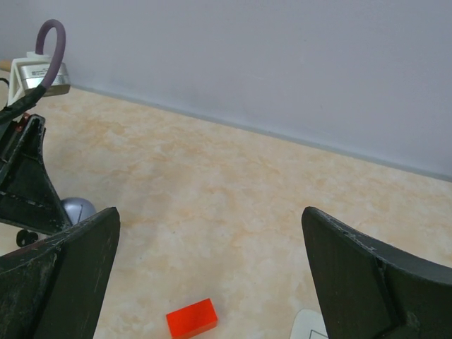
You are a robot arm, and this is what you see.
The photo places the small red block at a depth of 32 centimeters.
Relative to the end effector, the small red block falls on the left.
